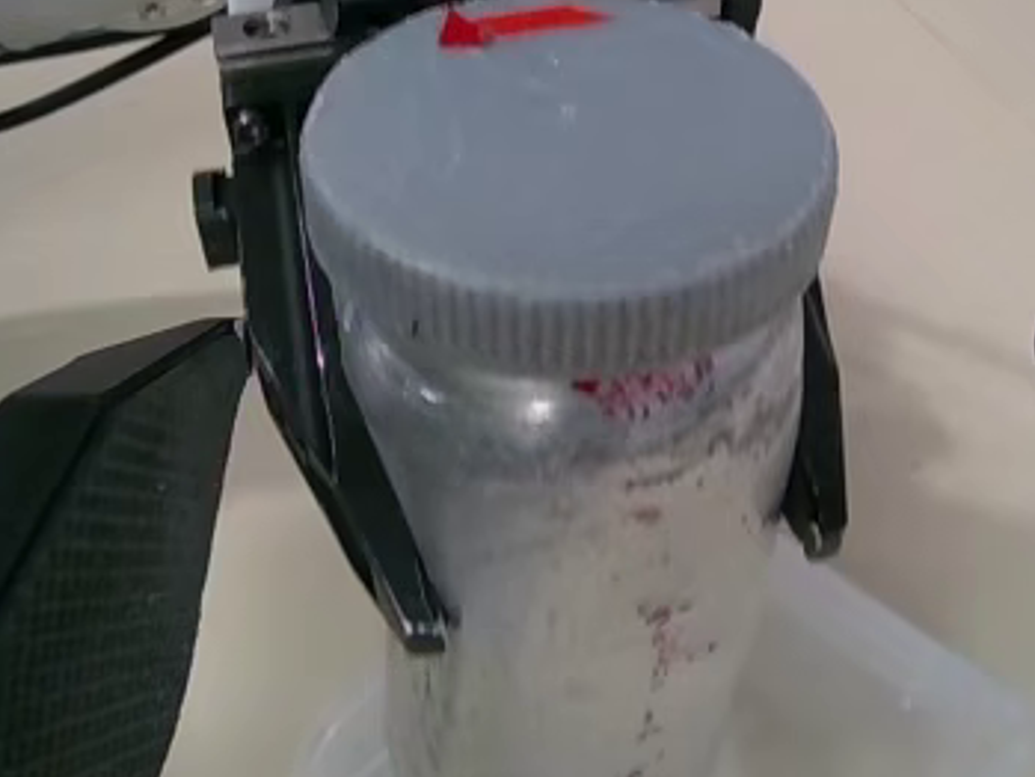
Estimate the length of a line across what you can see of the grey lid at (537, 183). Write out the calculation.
Physical span ≈ 4.5 cm
Opposite edges: (306, 183), (834, 183)
Span in pixels = 834 - 306 = 528 px
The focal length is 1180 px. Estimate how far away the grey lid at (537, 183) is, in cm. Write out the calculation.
Depth = focal length · physical span / span in pixels = 1180 · 4.5 / 528 = 10.1 cm
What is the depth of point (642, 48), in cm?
11.4
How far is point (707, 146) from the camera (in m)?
0.102
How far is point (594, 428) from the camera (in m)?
0.104
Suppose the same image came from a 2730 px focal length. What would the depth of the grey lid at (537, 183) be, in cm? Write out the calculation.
Depth = focal length · physical span / span in pixels = 2730 · 4.5 / 528 = 23.3 cm
